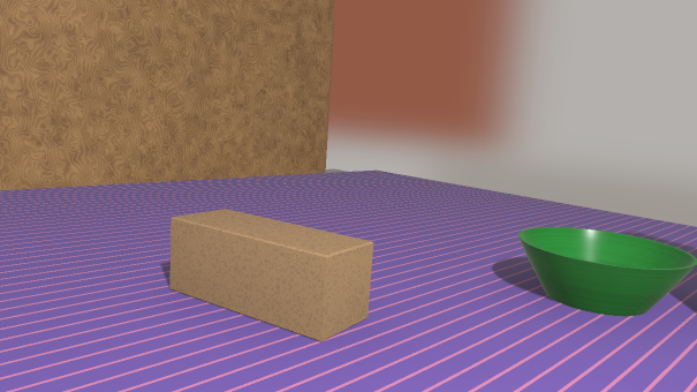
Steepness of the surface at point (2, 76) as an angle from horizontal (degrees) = 90 degrees
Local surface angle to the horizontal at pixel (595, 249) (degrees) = 59 degrees
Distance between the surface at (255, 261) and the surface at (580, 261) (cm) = 16.5 cm
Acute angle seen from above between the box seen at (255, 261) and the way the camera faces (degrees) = 56 degrees
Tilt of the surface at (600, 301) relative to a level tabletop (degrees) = 57 degrees
